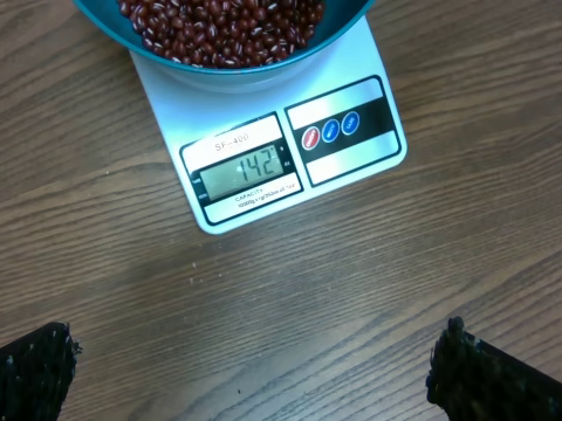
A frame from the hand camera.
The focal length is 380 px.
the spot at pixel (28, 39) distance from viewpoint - 25 cm.
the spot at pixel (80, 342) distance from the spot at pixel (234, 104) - 19 cm.
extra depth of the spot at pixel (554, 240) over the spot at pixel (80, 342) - 4 cm.
